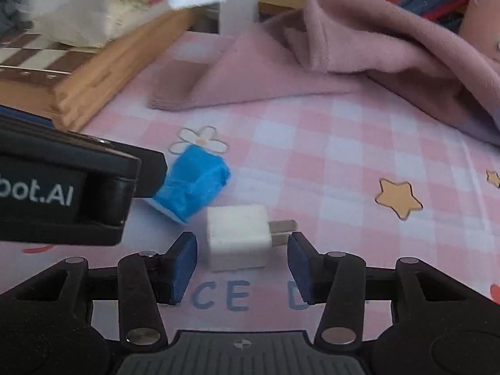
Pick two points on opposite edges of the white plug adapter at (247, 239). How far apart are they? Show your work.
Actual size ≈ 3.2 cm
Edges: (245, 205), (250, 268)
Apparent size = sqrt((250 - 245)^2 + (268 - 205)^2) = 63 px
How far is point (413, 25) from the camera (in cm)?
23.8
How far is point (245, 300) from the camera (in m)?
0.15
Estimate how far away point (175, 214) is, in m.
0.17
